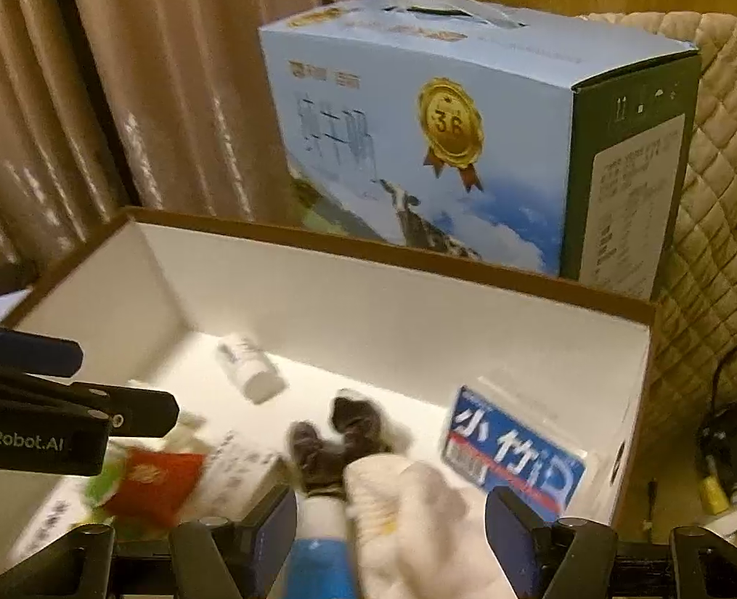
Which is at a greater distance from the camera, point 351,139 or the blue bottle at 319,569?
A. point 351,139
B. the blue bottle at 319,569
A. point 351,139
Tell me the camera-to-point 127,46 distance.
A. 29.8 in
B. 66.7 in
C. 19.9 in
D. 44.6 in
D. 44.6 in
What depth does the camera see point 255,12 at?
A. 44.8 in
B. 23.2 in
A. 44.8 in
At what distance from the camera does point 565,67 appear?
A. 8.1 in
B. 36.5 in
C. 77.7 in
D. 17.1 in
A. 8.1 in
